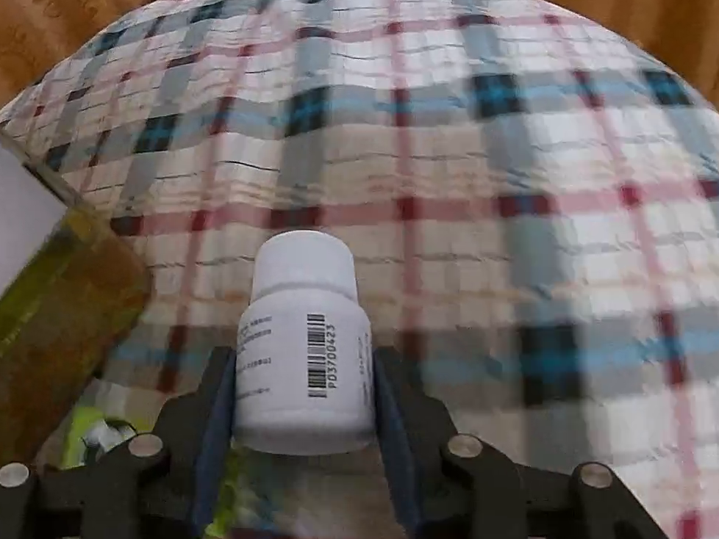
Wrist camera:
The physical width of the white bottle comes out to 3.3 cm.
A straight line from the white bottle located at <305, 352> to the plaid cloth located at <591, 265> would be 9.2 cm long.
